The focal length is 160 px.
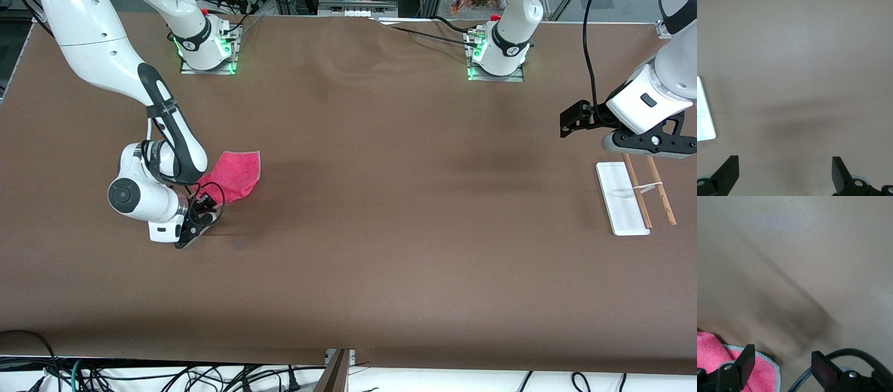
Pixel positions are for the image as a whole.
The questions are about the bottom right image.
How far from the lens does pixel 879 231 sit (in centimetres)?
13.4

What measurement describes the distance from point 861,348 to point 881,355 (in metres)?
0.021

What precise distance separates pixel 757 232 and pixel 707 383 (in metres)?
0.128

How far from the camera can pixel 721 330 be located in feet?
0.574

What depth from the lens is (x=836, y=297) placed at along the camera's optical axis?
0.494 ft

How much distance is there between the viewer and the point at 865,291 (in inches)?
5.74

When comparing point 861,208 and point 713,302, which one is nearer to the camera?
point 861,208

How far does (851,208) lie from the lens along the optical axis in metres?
0.134

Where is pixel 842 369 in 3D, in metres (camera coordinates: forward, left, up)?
(0.163, -0.049, -0.078)

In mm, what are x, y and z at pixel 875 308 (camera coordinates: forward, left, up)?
(147, -76, -14)

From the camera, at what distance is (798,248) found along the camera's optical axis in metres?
0.147

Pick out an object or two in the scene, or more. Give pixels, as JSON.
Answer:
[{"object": "black cable", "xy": [848, 352]}]

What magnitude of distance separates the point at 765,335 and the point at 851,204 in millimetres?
148

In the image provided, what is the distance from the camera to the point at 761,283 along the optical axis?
0.518ft

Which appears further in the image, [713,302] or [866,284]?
[713,302]

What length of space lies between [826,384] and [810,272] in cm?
9.4

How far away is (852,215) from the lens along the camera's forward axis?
135mm
